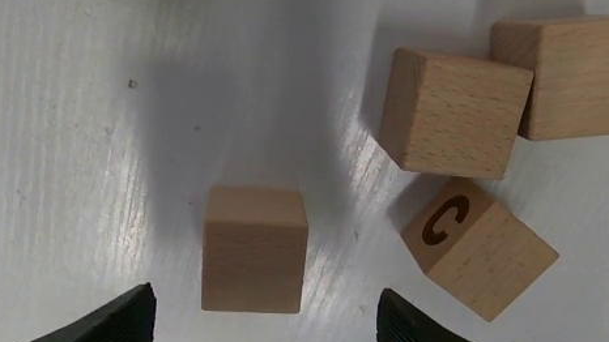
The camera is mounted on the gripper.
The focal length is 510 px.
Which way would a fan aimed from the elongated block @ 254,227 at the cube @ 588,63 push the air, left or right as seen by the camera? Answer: Right.
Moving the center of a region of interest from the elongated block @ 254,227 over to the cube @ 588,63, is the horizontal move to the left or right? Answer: Right.
